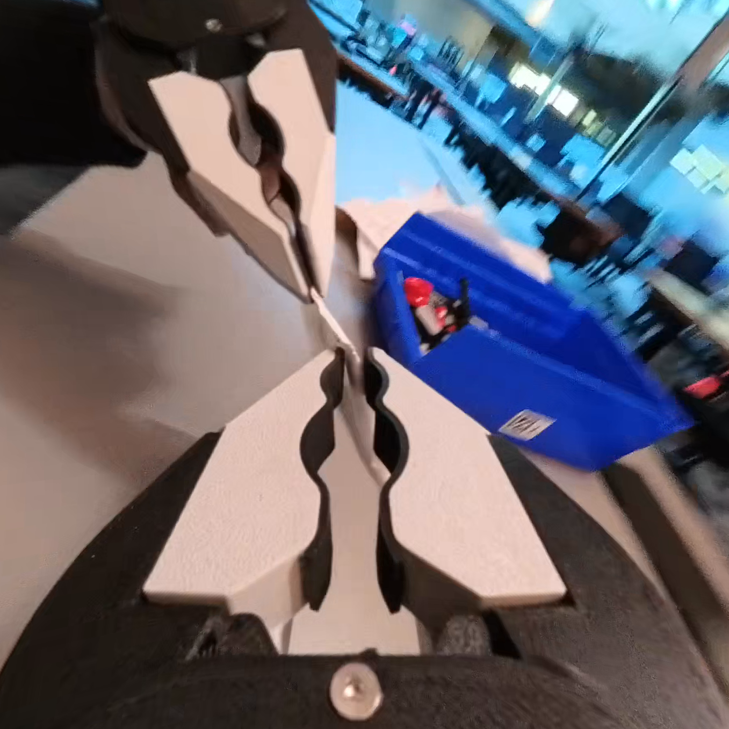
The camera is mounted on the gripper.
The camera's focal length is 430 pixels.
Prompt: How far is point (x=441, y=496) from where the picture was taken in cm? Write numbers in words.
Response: eight centimetres

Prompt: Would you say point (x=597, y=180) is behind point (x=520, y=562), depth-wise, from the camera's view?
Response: yes

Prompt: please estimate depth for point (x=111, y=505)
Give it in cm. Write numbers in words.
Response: twenty centimetres

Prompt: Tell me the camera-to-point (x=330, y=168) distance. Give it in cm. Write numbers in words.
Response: eighteen centimetres

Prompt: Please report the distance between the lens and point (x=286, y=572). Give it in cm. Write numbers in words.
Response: seven centimetres

